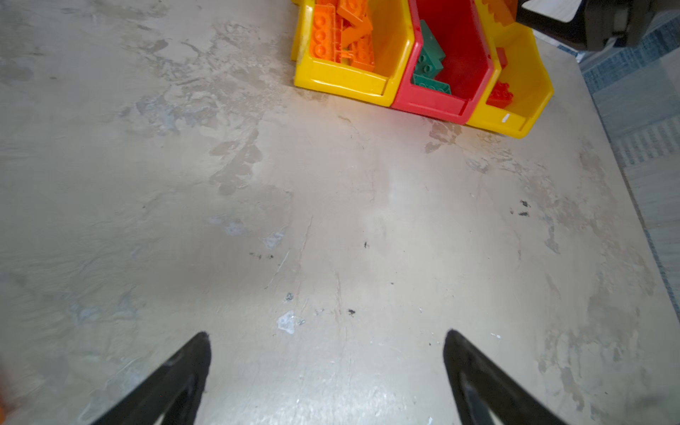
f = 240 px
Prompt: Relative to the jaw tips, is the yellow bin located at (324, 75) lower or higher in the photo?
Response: higher

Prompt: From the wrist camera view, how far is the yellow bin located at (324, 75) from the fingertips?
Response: about 0.241 metres

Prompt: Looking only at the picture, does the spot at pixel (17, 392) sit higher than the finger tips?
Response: no

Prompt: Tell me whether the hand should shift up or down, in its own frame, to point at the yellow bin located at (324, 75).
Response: up

